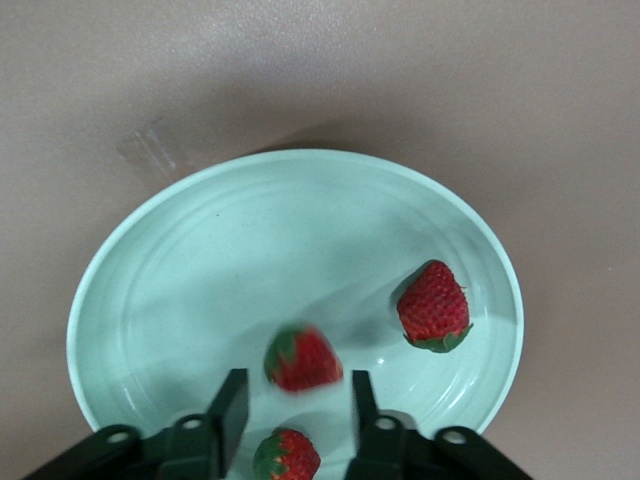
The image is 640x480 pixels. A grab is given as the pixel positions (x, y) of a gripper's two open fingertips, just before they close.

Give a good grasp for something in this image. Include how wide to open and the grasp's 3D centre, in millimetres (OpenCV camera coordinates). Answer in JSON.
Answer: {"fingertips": [[253, 329], [336, 399]], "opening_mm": 60, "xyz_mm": [-13, 60, 189]}

